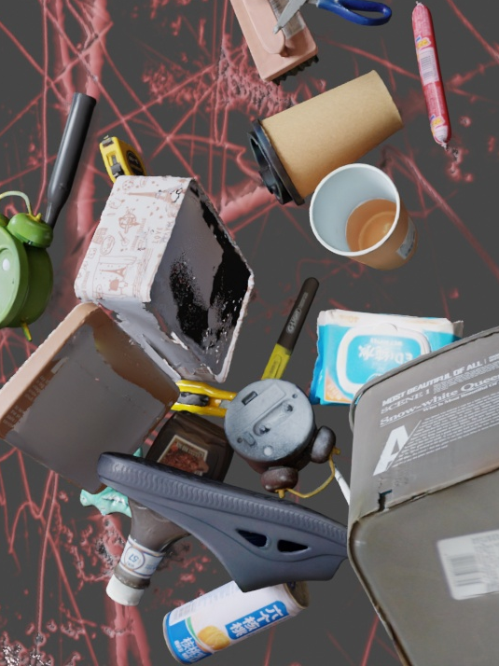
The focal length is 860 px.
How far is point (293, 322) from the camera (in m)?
0.833
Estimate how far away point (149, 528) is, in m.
0.824
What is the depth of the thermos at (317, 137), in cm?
81.8
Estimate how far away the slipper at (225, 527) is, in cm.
75.4
